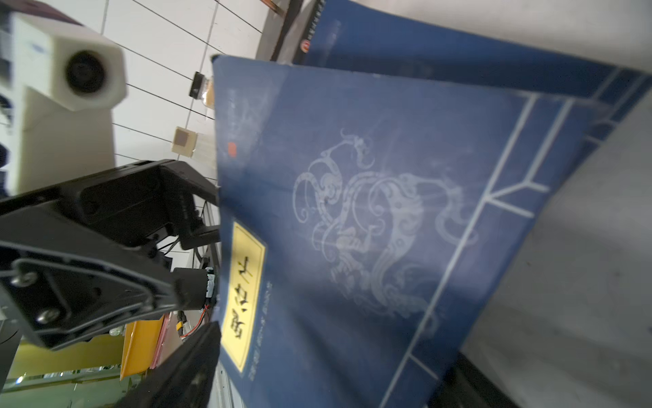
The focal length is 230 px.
The photo places point (379, 129) at a depth of 7.2 cm.
Looking at point (166, 156) and point (71, 103), what sits nearer the lens is point (71, 103).
From the camera's viewpoint, the closer of point (355, 336) and point (59, 288) is point (355, 336).
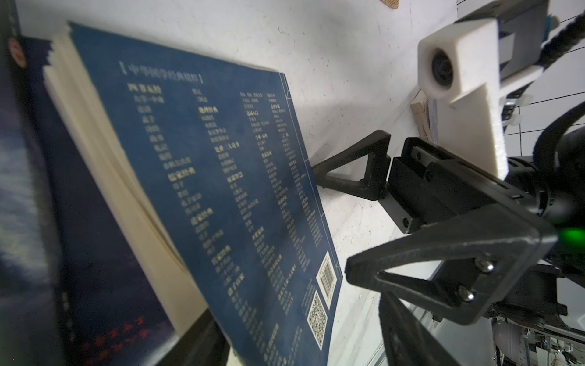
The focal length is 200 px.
The photo places point (234, 43) at a depth of 14.1 cm.
Looking at point (521, 253) and point (300, 229), what sits nearer the lens is point (521, 253).
From the camera's viewpoint, the closer of point (108, 12) and point (124, 84) is point (124, 84).
